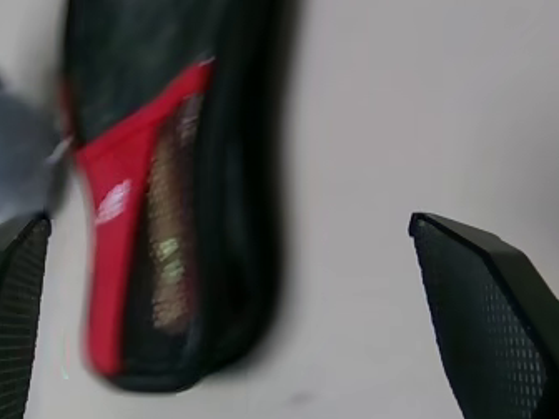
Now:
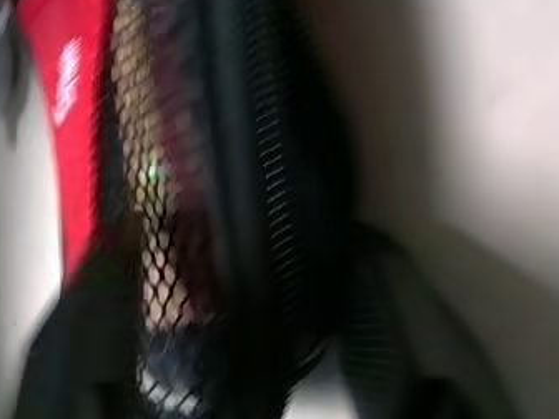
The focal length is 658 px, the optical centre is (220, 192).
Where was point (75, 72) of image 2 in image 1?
[123, 200]
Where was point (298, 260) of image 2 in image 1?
[228, 298]
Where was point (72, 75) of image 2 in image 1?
[121, 201]
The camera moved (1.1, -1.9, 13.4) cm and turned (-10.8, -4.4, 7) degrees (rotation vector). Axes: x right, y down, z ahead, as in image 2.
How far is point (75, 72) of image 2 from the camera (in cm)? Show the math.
Same point in image 1: (123, 200)
Lens distortion: small
With the camera's turn undone = (123, 200) rotated by (10.8, 4.4, -7) degrees = (167, 84)
Shift in x = 167 − 75 = 92 px
Pixels from centre = 167 − 220 = -53 px
Depth = (focal length × move right − pixels from centre × move ahead) / shift = (658 × 1.1 − (-53) × 13.4) / 92 = (723.8 − (-710.2)) / 92 = 1434 / 92 = 15.6 cm
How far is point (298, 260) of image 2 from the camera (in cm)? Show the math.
Same point in image 1: (228, 298)
Lens distortion: small
With the camera's turn undone = (228, 298) rotated by (10.8, 4.4, -7) degrees = (284, 169)
Shift in y = 169 − 260 = -91 px
Pixels from centre = 169 − 192 = -23 px
Depth = (focal length × move down − pixels from centre × move ahead) / shift = (658 × (-1.9) − (-23) × 13.4) / (-91) = (-1250.2 − (-308.2)) / (-91) = -942 / (-91) = 10.4 cm
